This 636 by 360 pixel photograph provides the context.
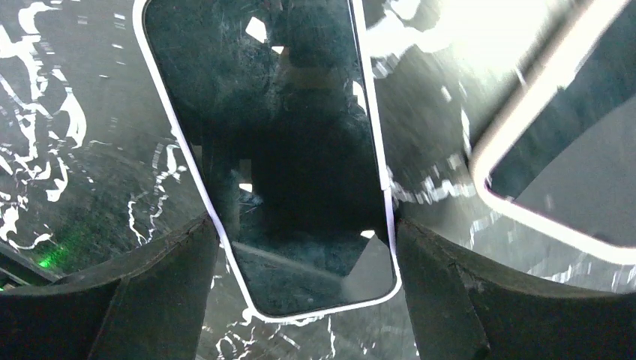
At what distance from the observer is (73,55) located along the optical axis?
0.476ft

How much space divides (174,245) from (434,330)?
8.7cm

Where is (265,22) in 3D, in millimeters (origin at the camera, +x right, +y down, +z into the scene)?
(-16, -54, 107)

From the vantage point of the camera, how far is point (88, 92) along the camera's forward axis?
15.3 centimetres

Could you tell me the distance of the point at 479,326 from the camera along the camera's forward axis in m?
0.075

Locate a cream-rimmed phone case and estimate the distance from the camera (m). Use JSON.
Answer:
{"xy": [571, 166], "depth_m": 0.116}

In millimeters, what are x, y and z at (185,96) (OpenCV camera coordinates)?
(-46, -32, 118)

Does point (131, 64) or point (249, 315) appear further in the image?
point (249, 315)

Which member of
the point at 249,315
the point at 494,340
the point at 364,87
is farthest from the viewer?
the point at 249,315

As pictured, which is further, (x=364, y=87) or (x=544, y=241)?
(x=544, y=241)

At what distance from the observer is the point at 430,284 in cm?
10.5

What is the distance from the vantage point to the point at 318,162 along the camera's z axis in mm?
127

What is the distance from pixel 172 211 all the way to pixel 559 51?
183 millimetres

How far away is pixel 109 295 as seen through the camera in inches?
2.67

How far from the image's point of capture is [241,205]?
0.446 feet

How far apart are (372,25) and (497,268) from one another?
8.8cm

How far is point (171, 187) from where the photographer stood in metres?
0.170

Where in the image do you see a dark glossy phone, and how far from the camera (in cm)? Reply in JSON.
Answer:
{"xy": [278, 150], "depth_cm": 12.5}

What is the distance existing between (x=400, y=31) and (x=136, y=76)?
11.4 cm
